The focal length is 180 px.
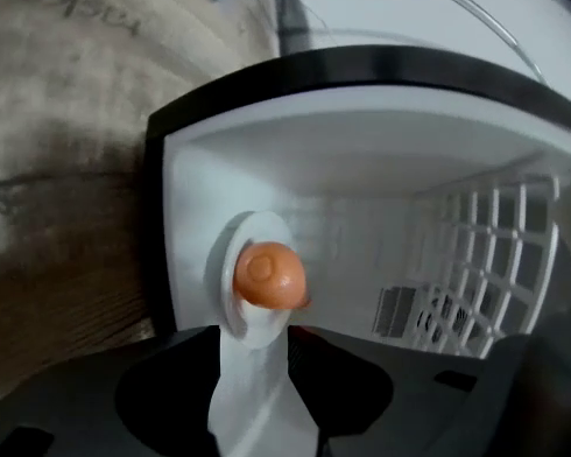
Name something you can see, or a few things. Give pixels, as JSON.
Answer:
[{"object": "fridge", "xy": [369, 180]}]

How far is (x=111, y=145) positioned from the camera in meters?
0.073

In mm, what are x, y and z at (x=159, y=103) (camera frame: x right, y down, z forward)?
(-96, -104, 103)

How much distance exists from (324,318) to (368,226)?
0.478 feet

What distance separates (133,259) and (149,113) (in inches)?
4.36

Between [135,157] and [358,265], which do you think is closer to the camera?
[135,157]

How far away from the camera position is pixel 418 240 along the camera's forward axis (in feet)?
0.672

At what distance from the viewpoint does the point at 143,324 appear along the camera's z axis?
0.093 metres

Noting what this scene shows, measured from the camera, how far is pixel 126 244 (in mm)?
88

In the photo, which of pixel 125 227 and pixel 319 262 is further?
pixel 319 262

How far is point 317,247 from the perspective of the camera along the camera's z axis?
9.77 inches

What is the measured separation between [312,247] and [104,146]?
0.246m

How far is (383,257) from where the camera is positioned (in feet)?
0.723

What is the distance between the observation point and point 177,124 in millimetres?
80

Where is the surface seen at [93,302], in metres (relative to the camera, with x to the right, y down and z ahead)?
(-0.113, 0.044, 0.062)

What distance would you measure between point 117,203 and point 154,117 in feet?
0.205

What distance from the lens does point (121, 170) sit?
0.272ft

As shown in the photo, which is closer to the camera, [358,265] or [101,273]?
[101,273]
